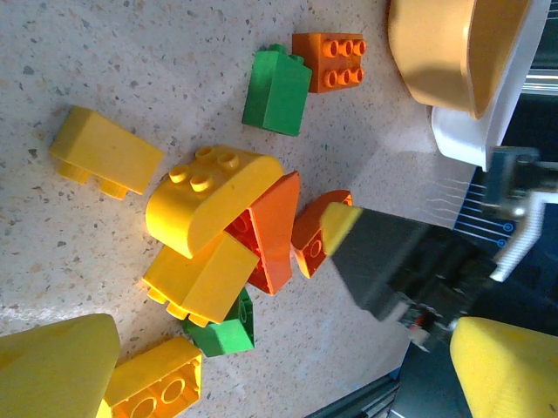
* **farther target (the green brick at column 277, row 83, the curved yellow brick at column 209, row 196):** the green brick
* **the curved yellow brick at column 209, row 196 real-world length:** 2 inches
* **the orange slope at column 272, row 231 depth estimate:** 7 inches
